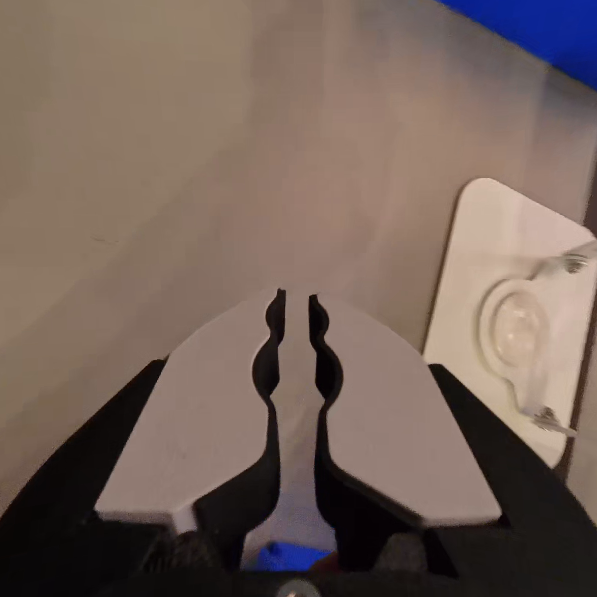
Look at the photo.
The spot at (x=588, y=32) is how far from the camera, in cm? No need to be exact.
around 34 centimeters
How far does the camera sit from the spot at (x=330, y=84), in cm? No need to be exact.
around 30 centimeters
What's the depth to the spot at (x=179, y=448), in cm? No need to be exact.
around 7 centimeters
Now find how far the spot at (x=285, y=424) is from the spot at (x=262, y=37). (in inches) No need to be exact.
around 10 inches
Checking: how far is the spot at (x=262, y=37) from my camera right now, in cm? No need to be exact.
around 29 centimeters
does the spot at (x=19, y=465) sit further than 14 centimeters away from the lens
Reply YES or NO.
YES
